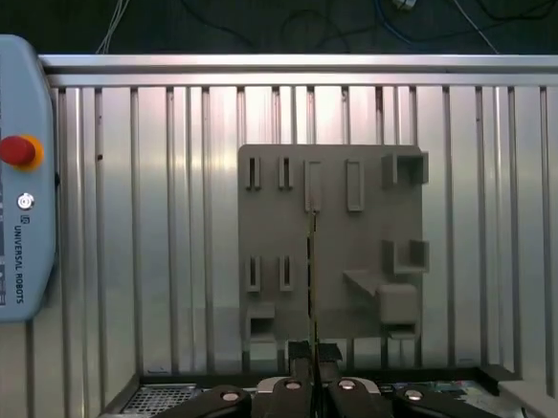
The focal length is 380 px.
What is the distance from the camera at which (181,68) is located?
43.0 cm

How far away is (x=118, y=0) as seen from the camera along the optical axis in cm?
127.9

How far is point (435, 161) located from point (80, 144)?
403mm

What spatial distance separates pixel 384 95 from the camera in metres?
0.434

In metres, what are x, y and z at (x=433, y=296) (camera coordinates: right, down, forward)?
(0.177, 0.100, 0.429)

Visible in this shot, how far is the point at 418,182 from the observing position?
40.1 cm

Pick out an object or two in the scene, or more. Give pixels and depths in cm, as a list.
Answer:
- slatted table (154, 218): 42.5 cm
- teach pendant (17, 180): 38.8 cm
- grey fixture plate (366, 238): 42.2 cm

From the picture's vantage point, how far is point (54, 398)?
0.420 m

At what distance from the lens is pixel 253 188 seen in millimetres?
421

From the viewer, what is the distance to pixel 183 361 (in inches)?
16.66

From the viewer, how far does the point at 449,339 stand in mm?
429

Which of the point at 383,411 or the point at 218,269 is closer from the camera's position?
the point at 383,411

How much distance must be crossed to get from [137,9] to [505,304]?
4.477ft

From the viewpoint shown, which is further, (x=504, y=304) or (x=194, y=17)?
(x=194, y=17)

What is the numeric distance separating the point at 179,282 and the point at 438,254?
0.972 ft

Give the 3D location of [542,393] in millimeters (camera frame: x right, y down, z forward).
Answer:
(248, 174, 346)

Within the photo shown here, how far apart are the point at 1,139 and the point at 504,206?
552 mm
